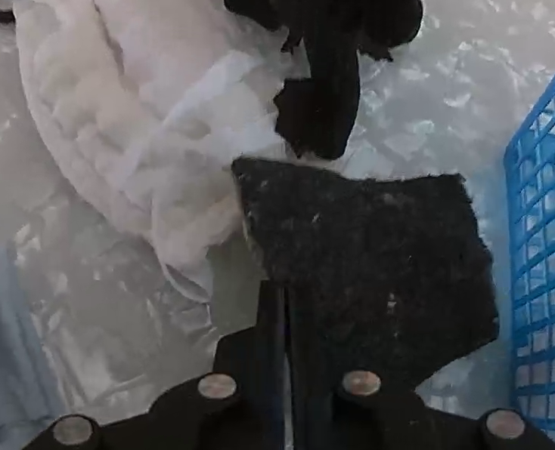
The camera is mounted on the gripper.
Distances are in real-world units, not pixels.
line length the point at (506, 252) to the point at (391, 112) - 8 centimetres
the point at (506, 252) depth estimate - 18 centimetres
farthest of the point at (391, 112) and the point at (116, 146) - The point at (391, 112)
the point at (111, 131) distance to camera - 16 centimetres
